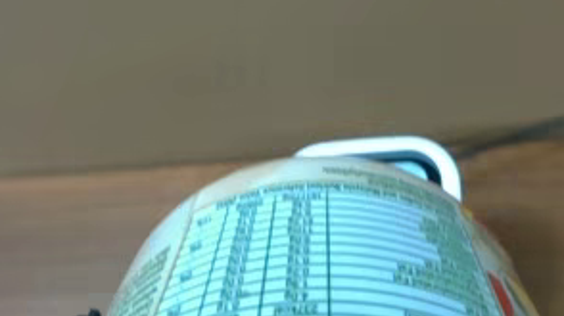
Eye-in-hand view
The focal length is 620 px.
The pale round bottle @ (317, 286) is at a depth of 7.2 centimeters.
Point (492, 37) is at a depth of 31.7 centimeters.
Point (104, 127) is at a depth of 43.4 centimeters.
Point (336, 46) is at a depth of 34.1 centimeters.
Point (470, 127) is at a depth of 37.8 centimeters.
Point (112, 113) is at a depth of 42.1 centimeters.
